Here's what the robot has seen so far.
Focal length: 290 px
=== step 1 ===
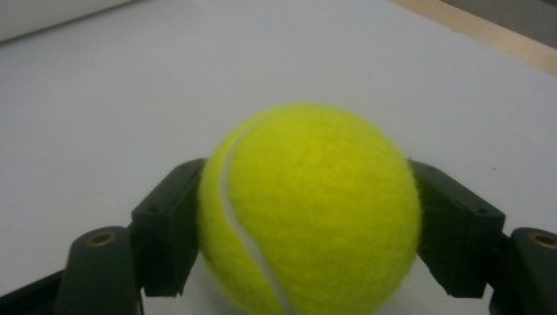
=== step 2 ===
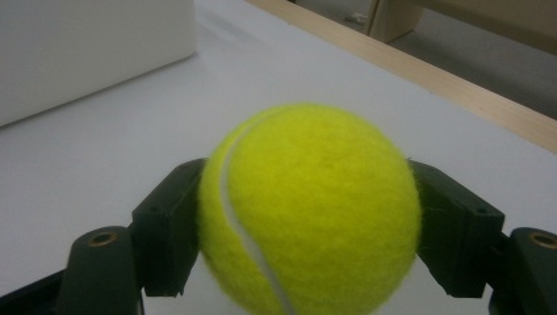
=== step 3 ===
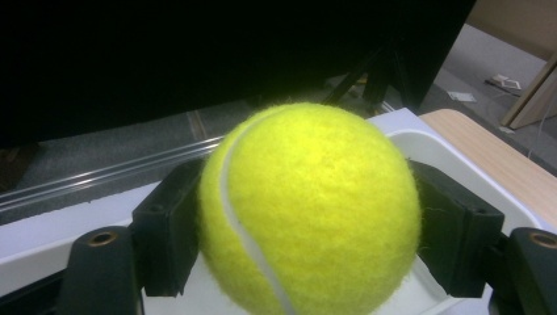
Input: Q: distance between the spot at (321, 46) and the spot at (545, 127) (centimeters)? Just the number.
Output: 122.7
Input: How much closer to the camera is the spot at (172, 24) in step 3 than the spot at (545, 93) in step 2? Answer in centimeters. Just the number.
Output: 64.4
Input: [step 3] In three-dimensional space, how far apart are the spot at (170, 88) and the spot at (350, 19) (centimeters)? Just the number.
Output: 74.8
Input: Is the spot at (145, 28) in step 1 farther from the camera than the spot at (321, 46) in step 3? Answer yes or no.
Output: No.
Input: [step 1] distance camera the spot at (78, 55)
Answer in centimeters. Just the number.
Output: 19.9
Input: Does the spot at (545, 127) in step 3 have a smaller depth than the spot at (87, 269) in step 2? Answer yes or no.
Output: No.
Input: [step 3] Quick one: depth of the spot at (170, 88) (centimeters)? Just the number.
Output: 104.9
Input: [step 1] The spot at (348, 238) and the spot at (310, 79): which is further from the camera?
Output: spot at (310, 79)
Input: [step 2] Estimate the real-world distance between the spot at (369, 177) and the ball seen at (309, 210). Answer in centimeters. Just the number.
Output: 1.8
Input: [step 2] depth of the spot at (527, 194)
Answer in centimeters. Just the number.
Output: 20.9
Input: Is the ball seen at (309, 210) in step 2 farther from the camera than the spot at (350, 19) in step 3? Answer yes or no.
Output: No.
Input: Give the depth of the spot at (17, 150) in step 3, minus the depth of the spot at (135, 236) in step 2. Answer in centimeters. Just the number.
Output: 99.8
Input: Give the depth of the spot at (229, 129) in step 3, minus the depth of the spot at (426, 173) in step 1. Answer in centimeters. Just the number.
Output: 119.5
